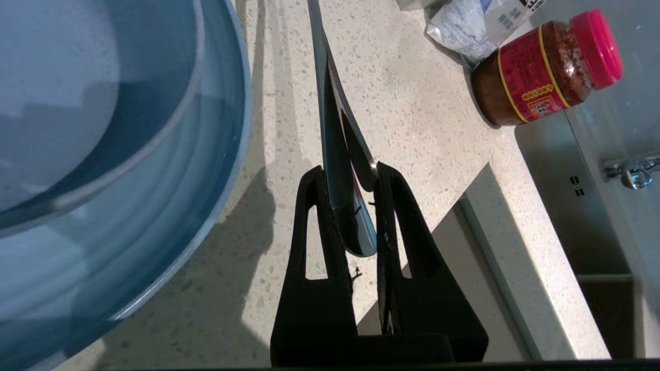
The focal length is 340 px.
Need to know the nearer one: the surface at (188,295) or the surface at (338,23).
surface at (188,295)
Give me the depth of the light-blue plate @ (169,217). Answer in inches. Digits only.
4.4
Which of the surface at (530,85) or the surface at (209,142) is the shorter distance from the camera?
surface at (209,142)
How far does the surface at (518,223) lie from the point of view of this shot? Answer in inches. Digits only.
13.4
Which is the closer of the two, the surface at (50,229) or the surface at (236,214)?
surface at (50,229)
